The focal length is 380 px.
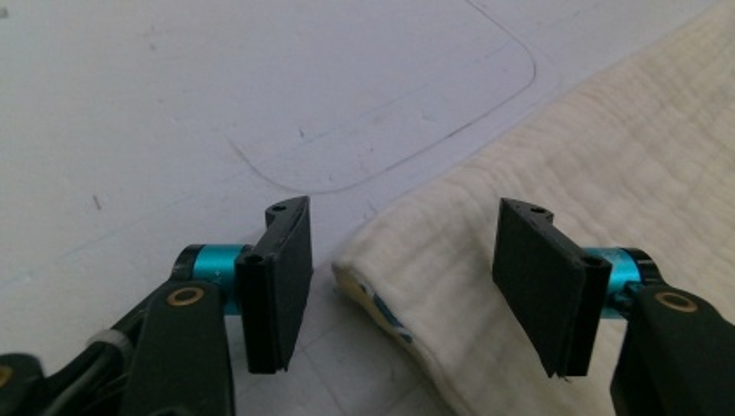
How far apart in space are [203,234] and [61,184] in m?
0.046

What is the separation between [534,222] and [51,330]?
117mm

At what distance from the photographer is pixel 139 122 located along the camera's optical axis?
12.7 centimetres

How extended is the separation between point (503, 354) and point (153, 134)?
0.128 meters

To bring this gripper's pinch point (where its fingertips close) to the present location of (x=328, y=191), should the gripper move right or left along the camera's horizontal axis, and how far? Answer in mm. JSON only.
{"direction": "left", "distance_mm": 22}

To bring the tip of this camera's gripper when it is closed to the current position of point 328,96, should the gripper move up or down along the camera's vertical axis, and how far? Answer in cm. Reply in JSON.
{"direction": "up", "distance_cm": 5.1}

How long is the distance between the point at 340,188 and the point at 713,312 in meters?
0.094

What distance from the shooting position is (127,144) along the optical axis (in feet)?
0.399

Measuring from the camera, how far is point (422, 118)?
147 mm

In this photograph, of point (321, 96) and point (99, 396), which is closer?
point (99, 396)

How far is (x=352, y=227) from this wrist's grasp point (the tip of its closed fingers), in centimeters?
1.5

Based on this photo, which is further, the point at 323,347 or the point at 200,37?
the point at 200,37

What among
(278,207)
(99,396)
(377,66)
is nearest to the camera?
(99,396)

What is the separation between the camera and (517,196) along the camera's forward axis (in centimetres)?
11.8

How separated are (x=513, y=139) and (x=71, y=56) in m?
0.170

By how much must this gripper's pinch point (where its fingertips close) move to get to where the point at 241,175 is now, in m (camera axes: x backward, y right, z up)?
(-0.008, -0.050, 0.018)

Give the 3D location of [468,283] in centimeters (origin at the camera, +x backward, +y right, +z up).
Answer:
(-9.4, 2.5, -1.9)

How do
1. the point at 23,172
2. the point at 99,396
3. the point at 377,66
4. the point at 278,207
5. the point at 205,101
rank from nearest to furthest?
1. the point at 99,396
2. the point at 278,207
3. the point at 23,172
4. the point at 205,101
5. the point at 377,66

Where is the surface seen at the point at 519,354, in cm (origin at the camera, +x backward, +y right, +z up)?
(-10.2, 4.1, -4.0)

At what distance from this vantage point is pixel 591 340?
0.069 metres

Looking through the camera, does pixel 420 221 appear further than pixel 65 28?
No

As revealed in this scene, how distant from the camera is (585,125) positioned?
158 millimetres

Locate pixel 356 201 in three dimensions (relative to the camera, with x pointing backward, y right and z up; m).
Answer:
(-0.122, -0.004, 0.002)

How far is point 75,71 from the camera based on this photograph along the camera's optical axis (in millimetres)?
135

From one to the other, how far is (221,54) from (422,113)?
0.084 metres

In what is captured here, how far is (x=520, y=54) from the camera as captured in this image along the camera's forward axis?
0.179m

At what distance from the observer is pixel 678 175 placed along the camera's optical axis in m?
0.150
